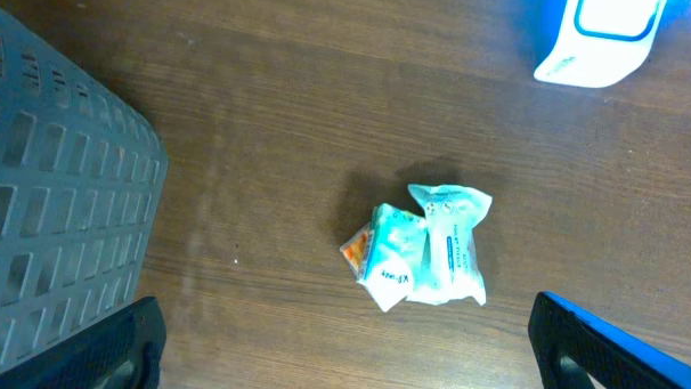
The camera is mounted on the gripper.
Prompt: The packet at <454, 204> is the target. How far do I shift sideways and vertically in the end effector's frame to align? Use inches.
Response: right by 3.9; down by 4.0

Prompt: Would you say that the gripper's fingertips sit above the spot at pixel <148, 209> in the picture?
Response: no

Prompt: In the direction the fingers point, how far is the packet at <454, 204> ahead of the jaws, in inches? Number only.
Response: 9.3

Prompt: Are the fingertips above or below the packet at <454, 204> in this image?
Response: below

